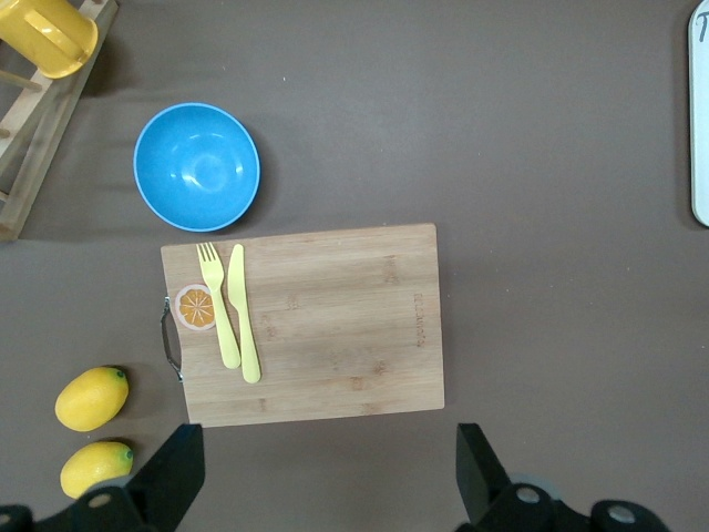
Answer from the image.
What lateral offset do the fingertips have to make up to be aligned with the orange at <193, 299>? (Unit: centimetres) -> 19.0 centimetres left
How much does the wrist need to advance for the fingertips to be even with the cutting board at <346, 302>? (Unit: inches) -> 14.2 inches
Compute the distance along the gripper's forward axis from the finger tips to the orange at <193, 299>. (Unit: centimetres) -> 35.6 centimetres
